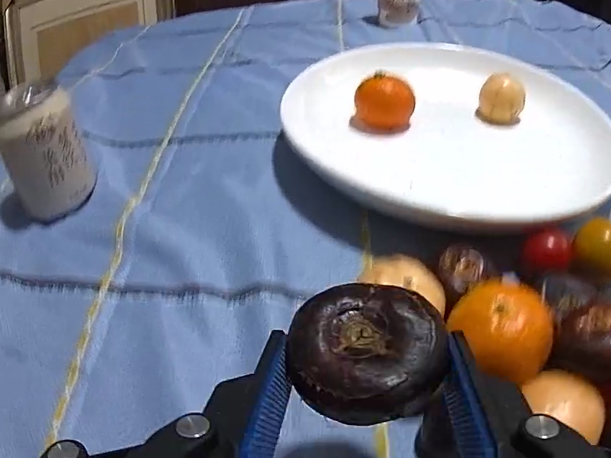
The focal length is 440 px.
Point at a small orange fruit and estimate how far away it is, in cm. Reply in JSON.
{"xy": [385, 101], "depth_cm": 31.0}
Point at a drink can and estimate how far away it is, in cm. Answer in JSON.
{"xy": [45, 153], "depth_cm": 23.4}
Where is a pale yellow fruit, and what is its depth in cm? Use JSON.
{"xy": [502, 98], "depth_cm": 33.0}
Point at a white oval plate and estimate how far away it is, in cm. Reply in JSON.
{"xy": [517, 193], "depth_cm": 28.1}
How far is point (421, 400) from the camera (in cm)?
10.2
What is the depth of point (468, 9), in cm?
65.2
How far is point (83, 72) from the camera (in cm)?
45.1
